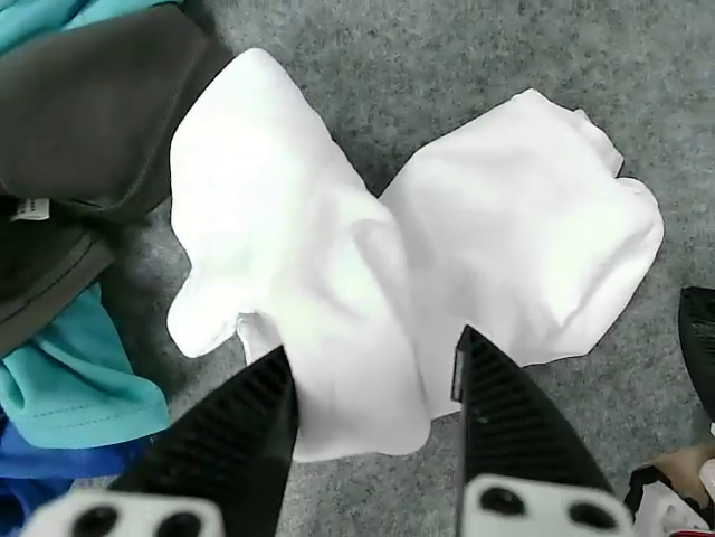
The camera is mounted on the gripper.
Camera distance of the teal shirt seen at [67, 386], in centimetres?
21.2 centimetres
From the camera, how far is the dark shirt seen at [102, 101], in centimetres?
21.8 centimetres
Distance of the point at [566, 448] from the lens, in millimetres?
88 millimetres
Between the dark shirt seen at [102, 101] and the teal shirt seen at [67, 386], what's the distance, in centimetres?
12.1 centimetres
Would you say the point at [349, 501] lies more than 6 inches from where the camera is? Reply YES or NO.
YES
